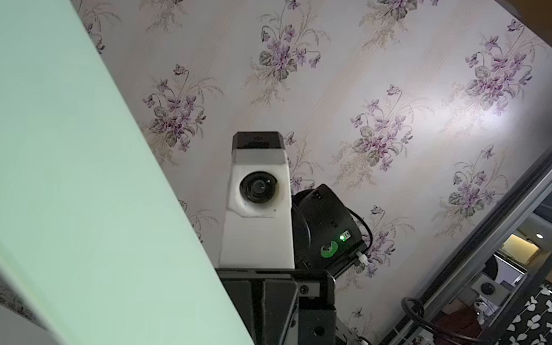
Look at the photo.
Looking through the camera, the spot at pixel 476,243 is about 716 millimetres away.
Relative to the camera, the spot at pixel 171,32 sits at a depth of 651 millimetres.
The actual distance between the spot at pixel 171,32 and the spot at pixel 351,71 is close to 327 millimetres.
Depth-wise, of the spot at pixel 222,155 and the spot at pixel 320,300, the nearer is the spot at pixel 320,300.
